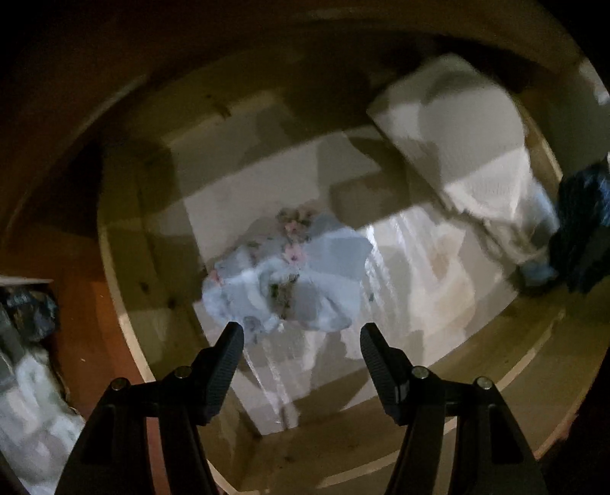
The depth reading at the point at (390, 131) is 14.7 cm.
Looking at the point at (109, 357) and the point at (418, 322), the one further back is the point at (109, 357).
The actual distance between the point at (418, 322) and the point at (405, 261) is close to 5.0 cm.
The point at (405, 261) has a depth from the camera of 16.8 cm.
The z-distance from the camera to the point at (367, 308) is 16.6 cm.
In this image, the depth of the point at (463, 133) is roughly 11.8 cm.
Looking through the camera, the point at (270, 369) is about 16.4 cm away.
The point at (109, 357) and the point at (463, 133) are 43.5 cm apart.
